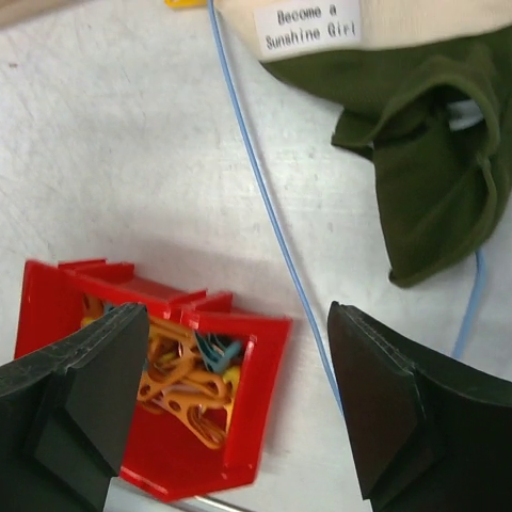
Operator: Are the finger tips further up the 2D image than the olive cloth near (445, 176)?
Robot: no
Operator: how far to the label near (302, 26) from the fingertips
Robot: 18 cm
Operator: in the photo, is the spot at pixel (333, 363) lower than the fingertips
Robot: yes
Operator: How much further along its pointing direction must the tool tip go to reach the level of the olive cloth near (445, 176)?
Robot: 9 cm
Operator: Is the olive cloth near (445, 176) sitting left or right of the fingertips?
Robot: right
